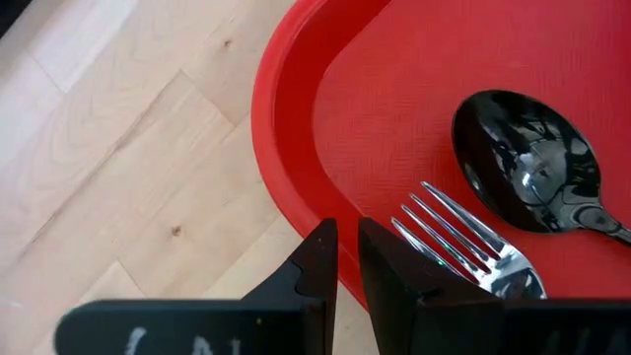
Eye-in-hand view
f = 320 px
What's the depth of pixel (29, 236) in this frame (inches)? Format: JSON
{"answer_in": 7}

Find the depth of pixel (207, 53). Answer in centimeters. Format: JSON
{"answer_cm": 16}

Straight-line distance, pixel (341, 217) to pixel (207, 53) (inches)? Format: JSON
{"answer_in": 4}

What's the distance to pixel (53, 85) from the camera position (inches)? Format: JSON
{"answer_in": 7}

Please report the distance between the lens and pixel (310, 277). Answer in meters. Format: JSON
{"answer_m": 0.07}

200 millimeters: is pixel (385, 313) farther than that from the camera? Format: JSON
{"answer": false}

